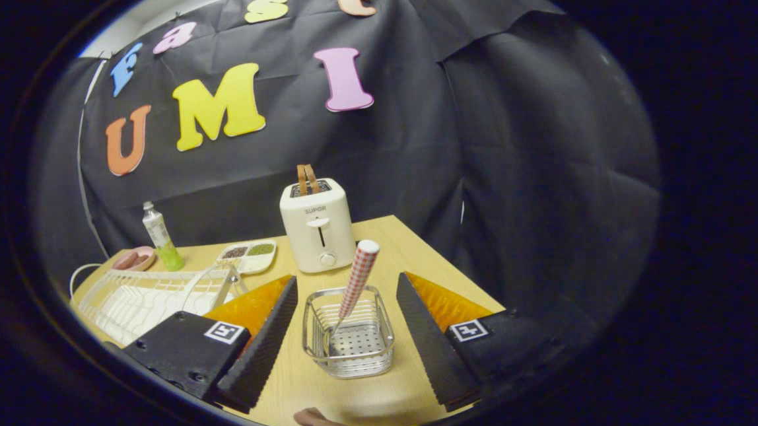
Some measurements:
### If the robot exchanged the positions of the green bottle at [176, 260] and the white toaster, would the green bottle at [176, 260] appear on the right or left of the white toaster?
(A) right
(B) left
A

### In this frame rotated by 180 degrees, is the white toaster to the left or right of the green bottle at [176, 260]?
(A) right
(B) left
B

